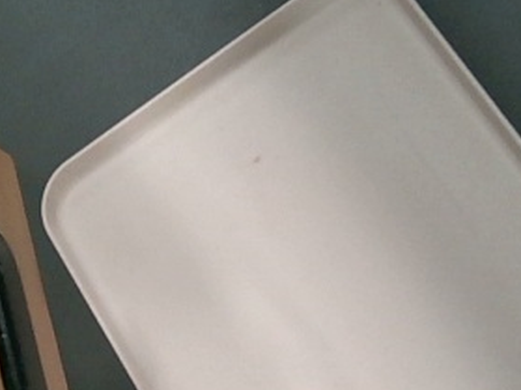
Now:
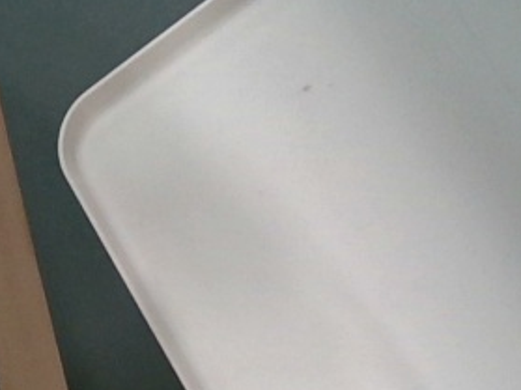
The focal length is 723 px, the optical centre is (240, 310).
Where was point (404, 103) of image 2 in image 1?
[338, 173]
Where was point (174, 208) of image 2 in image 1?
[144, 260]
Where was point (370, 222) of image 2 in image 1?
[312, 273]
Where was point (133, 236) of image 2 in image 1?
[107, 285]
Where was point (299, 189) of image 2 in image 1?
[251, 244]
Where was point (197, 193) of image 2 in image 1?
[163, 248]
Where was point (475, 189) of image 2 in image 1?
[398, 244]
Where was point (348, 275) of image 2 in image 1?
[293, 317]
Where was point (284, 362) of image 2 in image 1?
out of view
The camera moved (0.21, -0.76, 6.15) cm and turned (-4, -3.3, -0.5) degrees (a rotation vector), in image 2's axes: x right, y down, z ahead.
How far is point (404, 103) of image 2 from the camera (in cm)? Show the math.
Match in image 1: (338, 173)
Lens distortion: small
Corrected for the turn = (338, 173) rotated by (4, 3.3, 0.5) degrees = (384, 119)
Parallax in x = 384 - 404 = -20 px
Pixels from centre = 384 - 240 = 144 px
Depth = (focal length × move right - pixels from centre × move ahead) / parallax = (723 × 0.21 - 144 × 6.15) / (-20) = (151.83 - 885.6) / (-20) = -733.77 / (-20) = 36.7 cm
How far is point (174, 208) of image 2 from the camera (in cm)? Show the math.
Match in image 1: (144, 260)
Lens distortion: small
Corrected for the turn = (144, 260) rotated by (4, 3.3, 0.5) degrees = (186, 209)
Parallax in x = 186 - 174 = 12 px
Pixels from centre = 186 - 240 = -54 px
Depth = (focal length × move right - pixels from centre × move ahead) / parallax = (723 × 0.21 - (-54) × 6.15) / 12 = (151.83 - (-332.1)) / 12 = 483.93 / 12 = 40.3 cm
